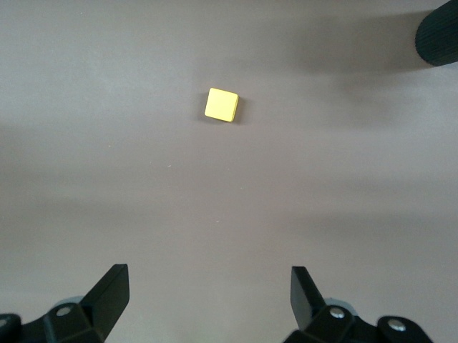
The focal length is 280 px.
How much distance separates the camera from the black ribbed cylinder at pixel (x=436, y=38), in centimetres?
43.2 centimeters.
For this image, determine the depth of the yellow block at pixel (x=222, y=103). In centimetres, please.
48.8 centimeters.
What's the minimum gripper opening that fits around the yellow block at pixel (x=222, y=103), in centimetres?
5.1 centimeters.
